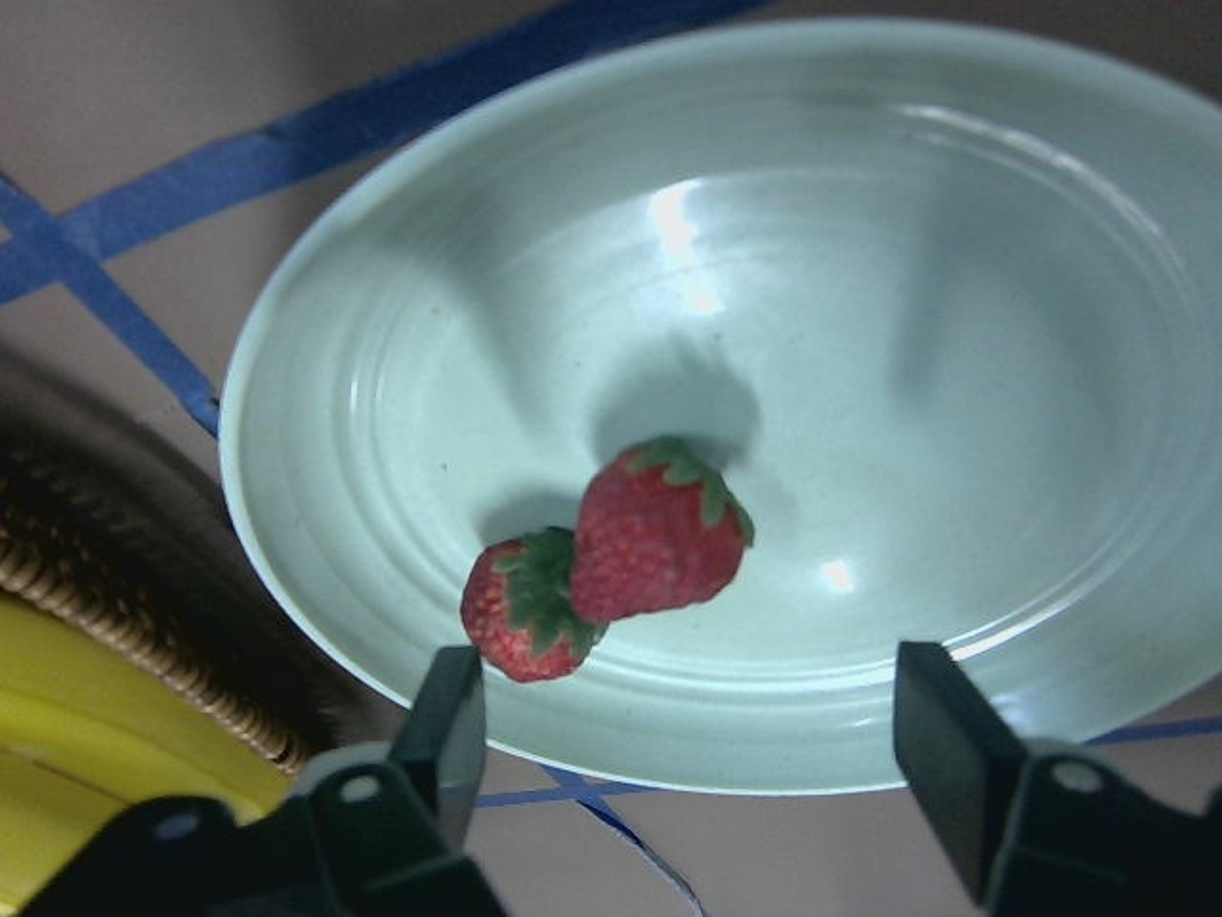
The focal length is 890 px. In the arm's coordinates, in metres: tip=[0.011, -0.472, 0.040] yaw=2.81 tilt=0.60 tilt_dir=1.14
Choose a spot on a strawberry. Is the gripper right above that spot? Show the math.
Strawberry: pixel (663, 530)
Where the gripper would land: (692, 604)
Error right in the picture ~ -0.006 m
Error up in the picture ~ 0.016 m
Picture right, in the arm's axes = (cos(yaw), sin(yaw)) = (cos(2.81), sin(2.81)) = (-0.946, 0.326)
Picture up, in the arm's axes = (-sin(yaw), cos(yaw)) = (-0.326, -0.946)
Move = error right * picture right + error up * picture up = -0.006 * (-0.946, 0.326) + 0.016 * (-0.326, -0.946) = (0.000, -0.017) m
New position = tip + move = (0.011, -0.472) + (0.000, -0.017) = (0.011, -0.489) m
Distance to move = sqrt(0.000**2 + (-0.017)**2) = 0.017 m
Lined up (within 0.02 m)? 0.017 < 0.02, so yes
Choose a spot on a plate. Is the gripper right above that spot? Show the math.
Plate: pixel (898, 262)
Where the gripper would land: (692, 604)
Error right in the picture ~ 0.029 m
Error up in the picture ~ 0.064 m
Picture right, in the arm's axes = (cos(yaw), sin(yaw)) = (cos(2.81), sin(2.81)) = (-0.946, 0.326)
Picture up, in the arm's axes = (-sin(yaw), cos(yaw)) = (-0.326, -0.946)
Move = error right * picture right + error up * picture up = 0.029 * (-0.946, 0.326) + 0.064 * (-0.326, -0.946) = (-0.048, -0.051) m
New position = tip + move = (0.011, -0.472) + (-0.048, -0.051) = (-0.037, -0.523) m
Distance to move = sqrt((-0.048)**2 + (-0.051)**2) = 0.070 m
Lined up (within 0.02 m)? 0.070 >= 0.02, so no
